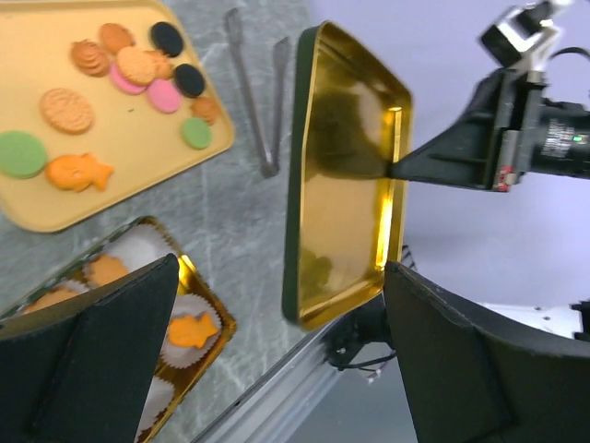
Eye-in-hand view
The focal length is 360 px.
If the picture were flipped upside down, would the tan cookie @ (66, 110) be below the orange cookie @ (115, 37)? No
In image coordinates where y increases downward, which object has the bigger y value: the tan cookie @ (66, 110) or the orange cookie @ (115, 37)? The tan cookie
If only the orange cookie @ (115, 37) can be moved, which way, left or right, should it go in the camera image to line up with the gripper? Right
